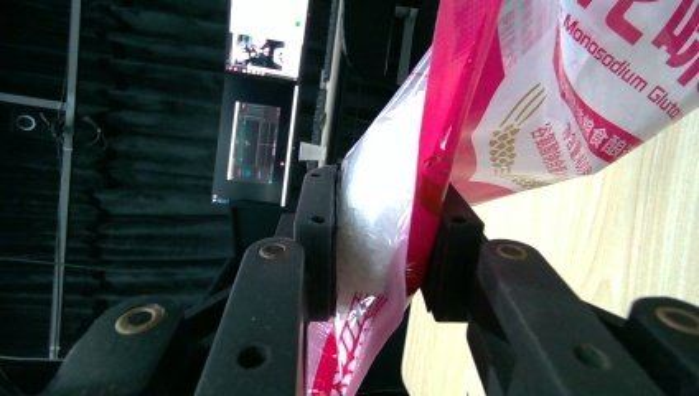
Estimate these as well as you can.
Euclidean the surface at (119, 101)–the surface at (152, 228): 2.3 ft
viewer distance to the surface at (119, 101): 6.1 ft
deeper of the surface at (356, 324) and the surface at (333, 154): the surface at (333, 154)
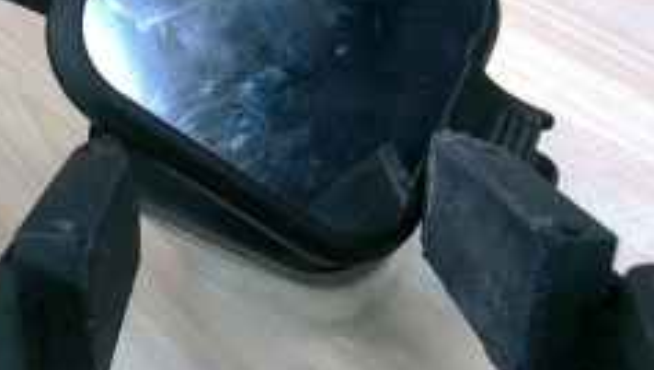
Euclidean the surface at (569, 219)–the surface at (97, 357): 0.2 ft
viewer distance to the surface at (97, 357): 0.2 ft
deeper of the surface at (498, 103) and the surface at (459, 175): the surface at (498, 103)
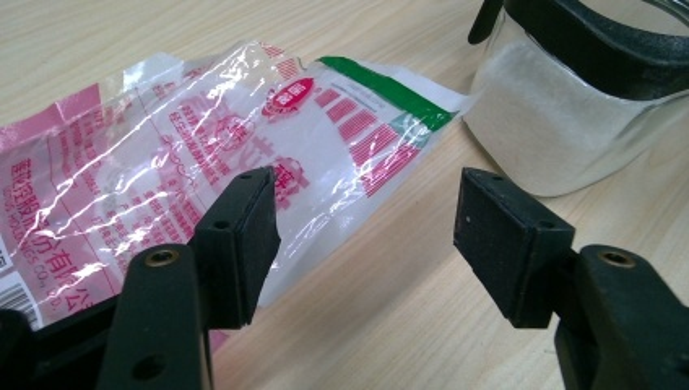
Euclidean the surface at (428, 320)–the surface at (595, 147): 0.3 ft
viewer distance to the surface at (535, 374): 0.4 ft
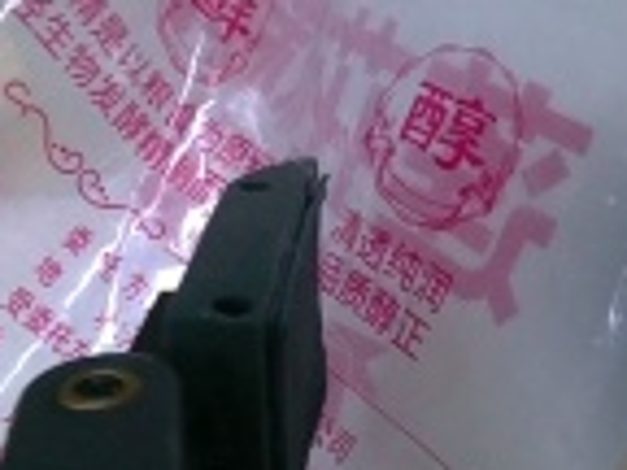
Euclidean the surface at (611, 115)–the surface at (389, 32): 0.1 ft
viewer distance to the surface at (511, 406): 0.3 ft
